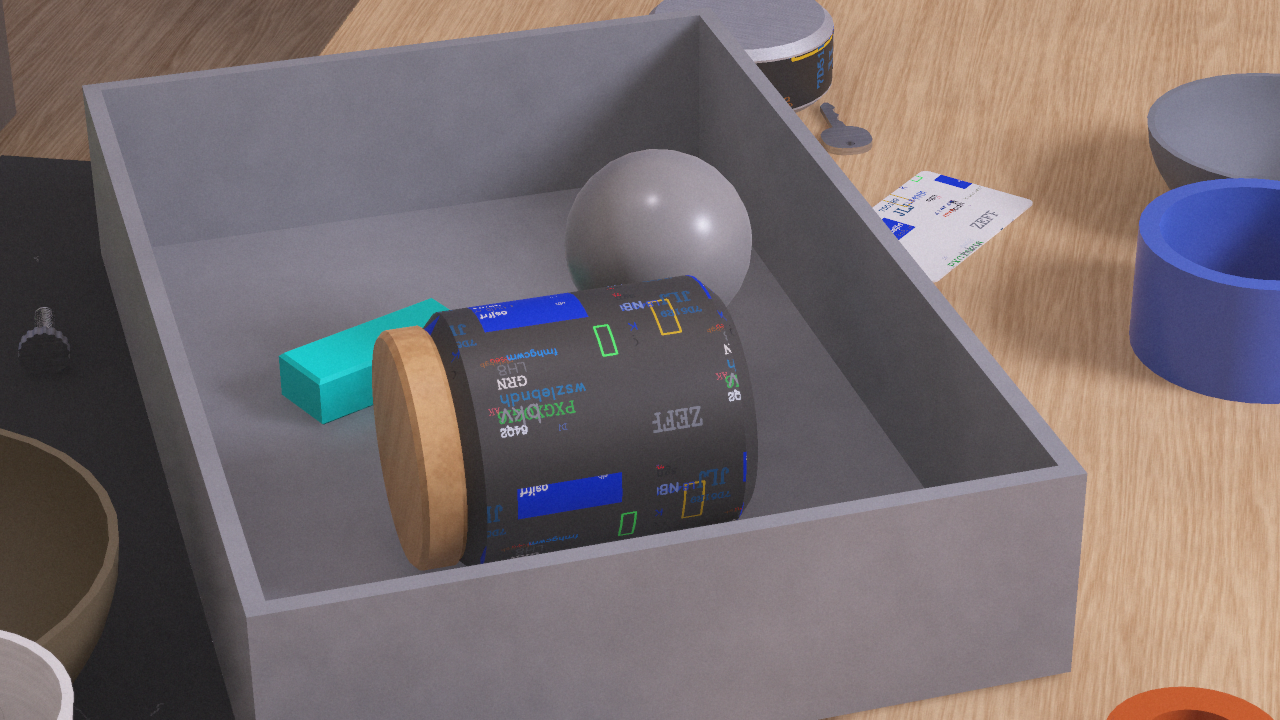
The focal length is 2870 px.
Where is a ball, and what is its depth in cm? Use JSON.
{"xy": [658, 224], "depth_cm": 99.1}
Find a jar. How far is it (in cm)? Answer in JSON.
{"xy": [564, 422], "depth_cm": 91.8}
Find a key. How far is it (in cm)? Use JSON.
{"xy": [843, 135], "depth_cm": 125.9}
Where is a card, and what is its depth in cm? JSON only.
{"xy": [946, 219], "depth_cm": 119.5}
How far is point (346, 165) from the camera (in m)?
1.176
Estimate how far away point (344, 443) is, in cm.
103.6
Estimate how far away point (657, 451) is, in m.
0.927
